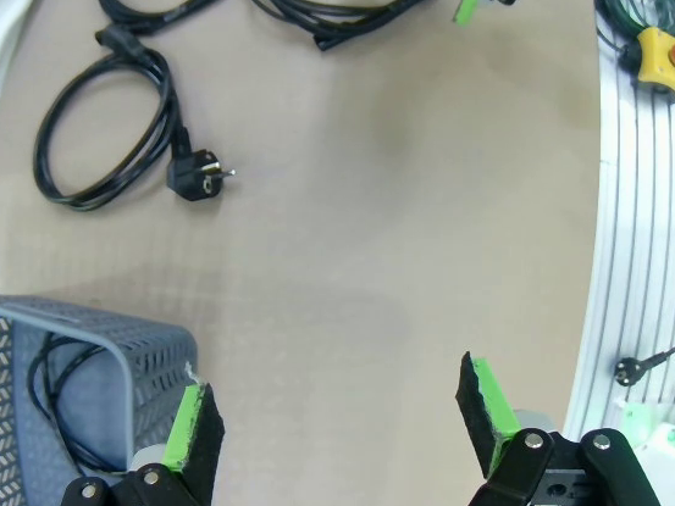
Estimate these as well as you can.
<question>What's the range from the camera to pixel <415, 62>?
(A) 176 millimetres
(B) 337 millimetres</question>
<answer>B</answer>
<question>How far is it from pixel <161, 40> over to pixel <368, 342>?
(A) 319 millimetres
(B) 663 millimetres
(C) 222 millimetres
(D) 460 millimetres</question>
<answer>A</answer>
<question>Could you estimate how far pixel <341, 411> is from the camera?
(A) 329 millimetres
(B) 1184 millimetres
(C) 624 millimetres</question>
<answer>A</answer>
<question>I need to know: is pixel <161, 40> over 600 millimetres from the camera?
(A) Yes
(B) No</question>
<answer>B</answer>
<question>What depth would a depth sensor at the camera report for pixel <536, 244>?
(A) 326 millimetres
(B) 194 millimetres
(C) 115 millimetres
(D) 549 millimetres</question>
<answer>A</answer>
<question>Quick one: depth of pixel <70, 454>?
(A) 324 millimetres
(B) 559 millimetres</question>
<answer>A</answer>
